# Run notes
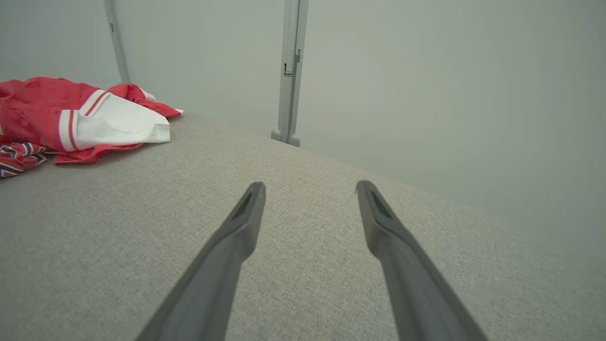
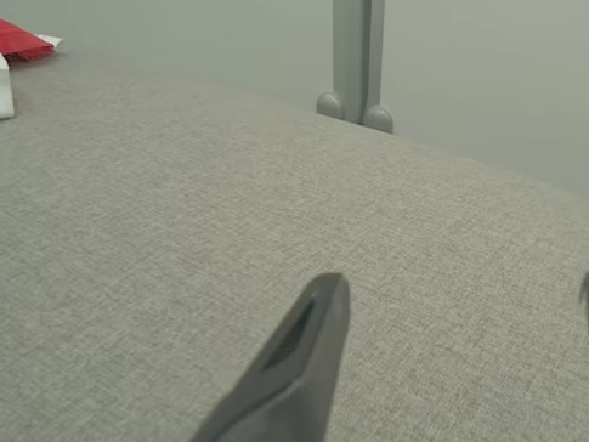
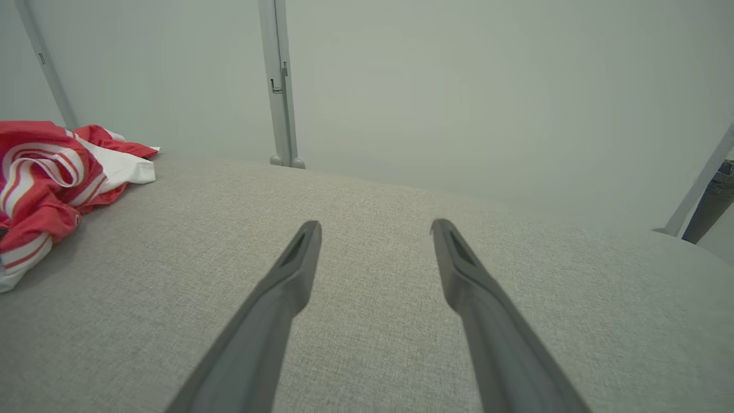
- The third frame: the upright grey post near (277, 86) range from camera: 27.6 inches.
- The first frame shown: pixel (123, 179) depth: 10.0 inches.
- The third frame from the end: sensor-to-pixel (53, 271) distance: 6.3 inches.
